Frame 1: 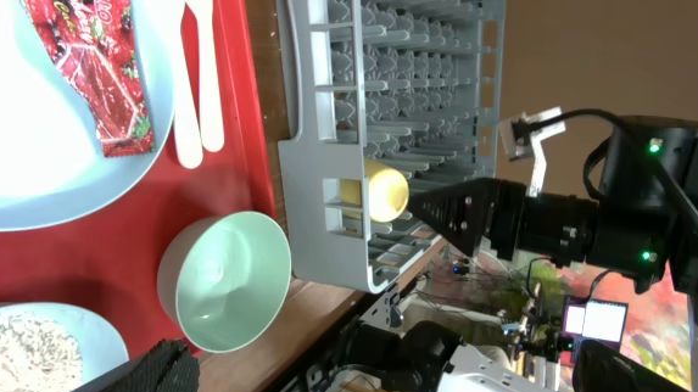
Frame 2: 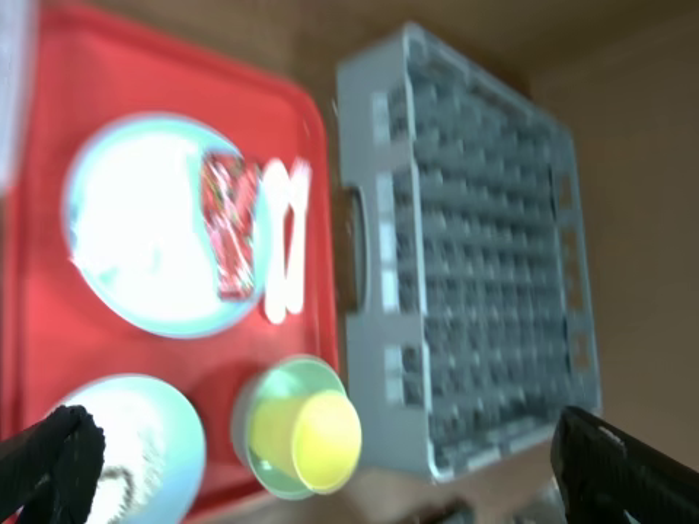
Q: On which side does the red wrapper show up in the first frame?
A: left
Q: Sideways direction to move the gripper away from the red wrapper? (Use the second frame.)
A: right
